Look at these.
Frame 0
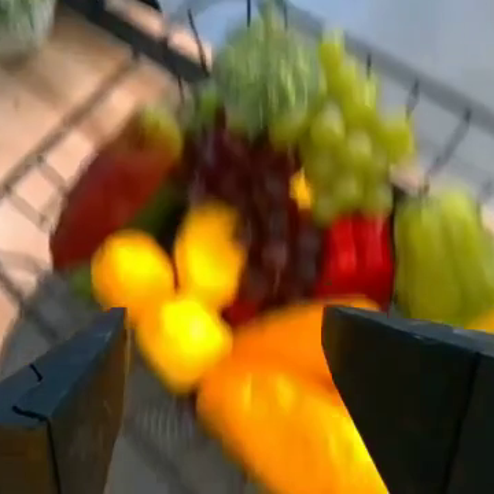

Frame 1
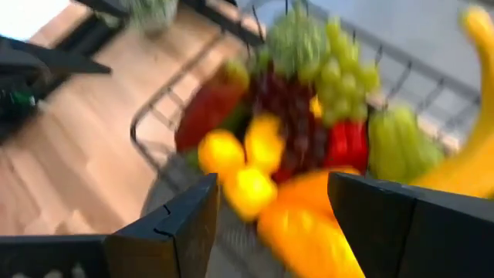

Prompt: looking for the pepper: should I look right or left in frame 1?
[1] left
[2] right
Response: [2]

